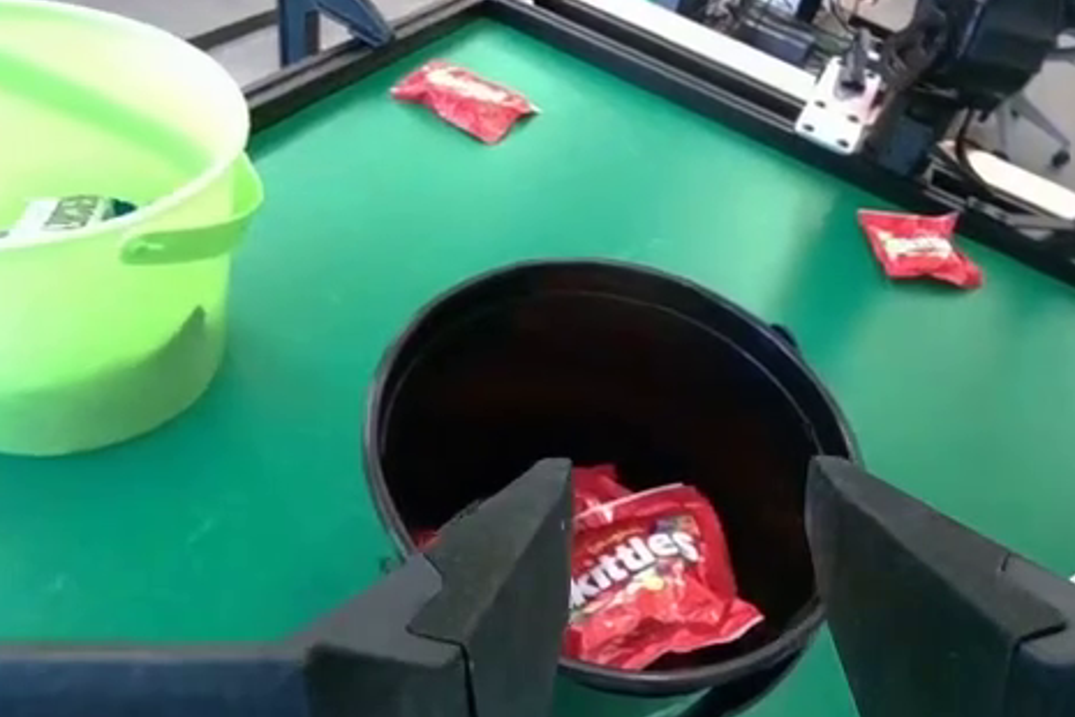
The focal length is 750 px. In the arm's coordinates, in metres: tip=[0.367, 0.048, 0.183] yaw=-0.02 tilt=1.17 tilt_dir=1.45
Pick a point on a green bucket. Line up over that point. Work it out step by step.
Green bucket: at (54, 324)
Spot straight below the gripper: (592, 704)
Gap right in the image ~ -0.169 m
Gap up in the image ~ 0.108 m
Image right, in the arm's axes = (cos(yaw), sin(yaw)) = (cos(-0.02), sin(-0.02)) = (1.000, -0.020)
Image up, in the arm's axes = (-sin(yaw), cos(yaw)) = (0.020, 1.000)
Move = gap right * image right + gap up * image up = -0.169 * (1.000, -0.020) + 0.108 * (0.020, 1.000) = (-0.167, 0.111) m
Goal = tip + move = (0.367, 0.048) + (-0.167, 0.111) = (0.200, 0.159) m
Distance to move = sqrt((-0.167)**2 + 0.111**2) = 0.201 m
Lined up to begin with (within 0.02 m)? 0.201 >= 0.02, so no
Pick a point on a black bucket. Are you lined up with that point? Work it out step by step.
Black bucket: at (583, 359)
Spot straight below the gripper: (592, 704)
Gap right in the image ~ -0.004 m
Gap up in the image ~ 0.136 m
Image right, in the arm's axes = (cos(yaw), sin(yaw)) = (cos(-0.02), sin(-0.02)) = (1.000, -0.020)
Image up, in the arm's axes = (-sin(yaw), cos(yaw)) = (0.020, 1.000)
Move = gap right * image right + gap up * image up = -0.004 * (1.000, -0.020) + 0.136 * (0.020, 1.000) = (-0.001, 0.136) m
Goal = tip + move = (0.367, 0.048) + (-0.001, 0.136) = (0.366, 0.184) m
Distance to move = sqrt((-0.001)**2 + 0.136**2) = 0.136 m
Lined up (within 0.02 m)? 0.136 >= 0.02, so no
